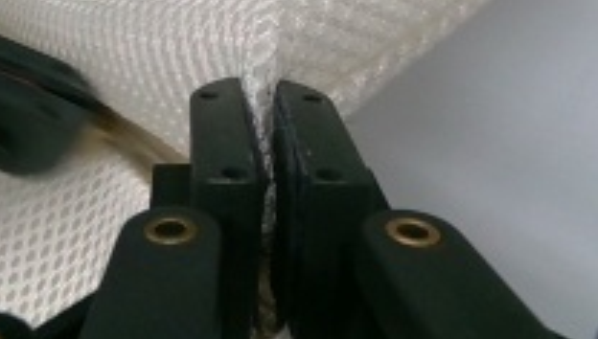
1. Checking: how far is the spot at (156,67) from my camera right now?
~128 mm
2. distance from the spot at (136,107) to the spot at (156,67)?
~11 mm
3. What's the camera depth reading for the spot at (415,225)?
~74 mm
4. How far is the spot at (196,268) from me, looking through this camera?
~65 mm
